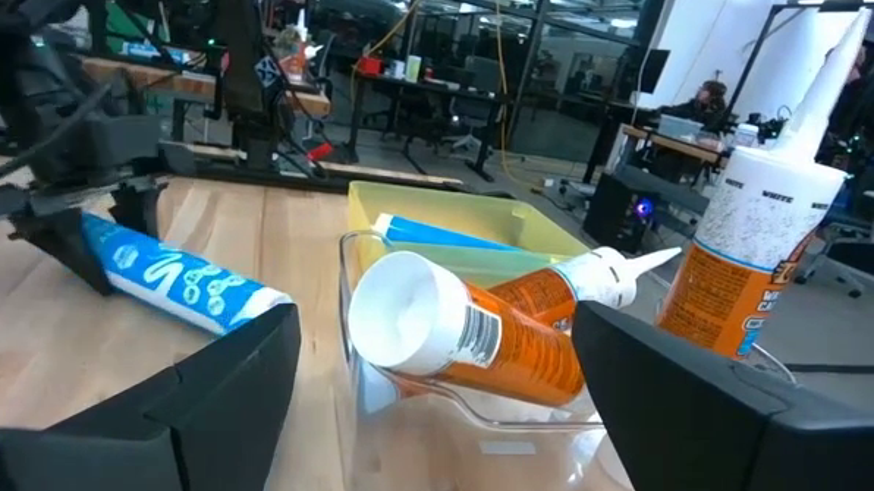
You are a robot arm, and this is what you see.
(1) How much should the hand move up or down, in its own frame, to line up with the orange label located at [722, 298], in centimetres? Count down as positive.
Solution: 5.9
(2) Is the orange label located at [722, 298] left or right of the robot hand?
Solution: right
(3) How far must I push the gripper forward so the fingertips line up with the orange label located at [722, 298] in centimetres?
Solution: 12.9
